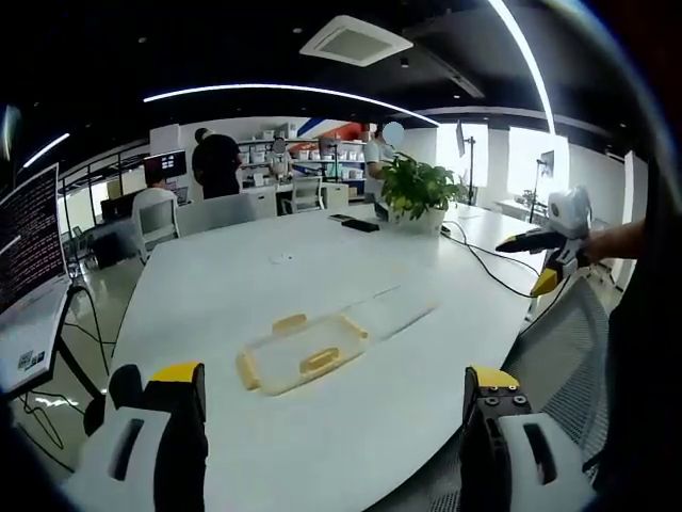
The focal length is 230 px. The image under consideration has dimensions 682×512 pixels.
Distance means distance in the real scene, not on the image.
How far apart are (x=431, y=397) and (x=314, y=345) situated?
0.636 feet

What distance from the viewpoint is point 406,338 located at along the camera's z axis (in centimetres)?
35.0

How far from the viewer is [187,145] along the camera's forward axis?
4249mm

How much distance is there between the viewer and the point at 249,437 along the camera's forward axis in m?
0.19

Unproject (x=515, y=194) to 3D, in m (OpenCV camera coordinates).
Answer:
(4.050, -1.578, 3.779)

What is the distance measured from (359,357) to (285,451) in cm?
17.7

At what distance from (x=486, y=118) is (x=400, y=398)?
20.925 feet

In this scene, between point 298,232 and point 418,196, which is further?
point 298,232

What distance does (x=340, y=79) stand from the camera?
364.3 centimetres

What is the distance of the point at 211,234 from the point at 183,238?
16.8cm

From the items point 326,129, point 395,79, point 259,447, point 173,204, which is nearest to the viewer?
point 259,447

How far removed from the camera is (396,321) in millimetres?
393

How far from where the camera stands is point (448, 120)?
15.587 feet

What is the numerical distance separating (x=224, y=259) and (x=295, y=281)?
0.30 meters

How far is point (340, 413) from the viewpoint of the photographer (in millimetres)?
230

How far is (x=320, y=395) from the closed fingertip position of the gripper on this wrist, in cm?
17.7

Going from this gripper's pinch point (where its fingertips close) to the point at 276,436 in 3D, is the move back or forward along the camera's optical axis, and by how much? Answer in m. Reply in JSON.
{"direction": "forward", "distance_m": 0.071}

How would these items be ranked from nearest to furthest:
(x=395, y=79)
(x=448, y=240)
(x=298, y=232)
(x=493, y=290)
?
(x=493, y=290), (x=448, y=240), (x=298, y=232), (x=395, y=79)

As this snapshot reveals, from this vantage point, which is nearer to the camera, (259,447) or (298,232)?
(259,447)

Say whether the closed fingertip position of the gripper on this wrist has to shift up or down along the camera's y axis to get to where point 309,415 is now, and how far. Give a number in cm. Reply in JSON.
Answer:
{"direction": "down", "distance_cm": 13.2}

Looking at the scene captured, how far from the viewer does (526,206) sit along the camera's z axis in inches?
109.72

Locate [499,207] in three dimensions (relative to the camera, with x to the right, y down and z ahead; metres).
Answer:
(2.497, -0.871, 2.754)

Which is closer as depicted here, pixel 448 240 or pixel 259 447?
pixel 259 447

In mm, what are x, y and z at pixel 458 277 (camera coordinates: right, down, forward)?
(321, 37, 538)

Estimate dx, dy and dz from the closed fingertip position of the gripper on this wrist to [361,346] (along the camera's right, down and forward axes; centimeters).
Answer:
(4.1, 7.9, 21.6)

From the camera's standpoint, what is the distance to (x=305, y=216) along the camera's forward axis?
1.20 m

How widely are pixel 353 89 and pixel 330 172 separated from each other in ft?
7.17
